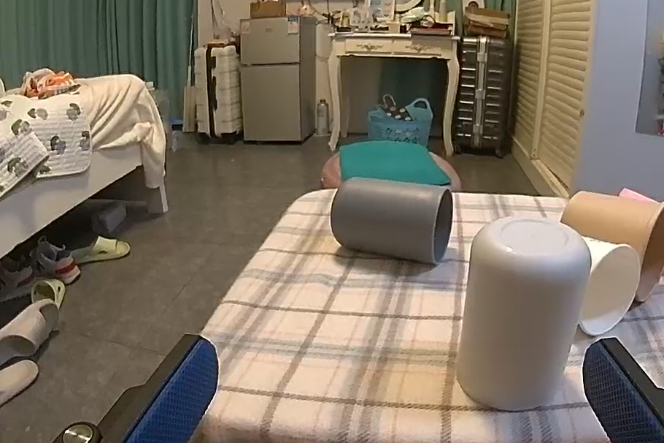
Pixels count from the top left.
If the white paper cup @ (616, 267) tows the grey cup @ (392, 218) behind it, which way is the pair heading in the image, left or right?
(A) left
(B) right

B

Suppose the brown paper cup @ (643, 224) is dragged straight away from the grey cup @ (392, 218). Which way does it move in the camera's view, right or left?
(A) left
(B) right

B

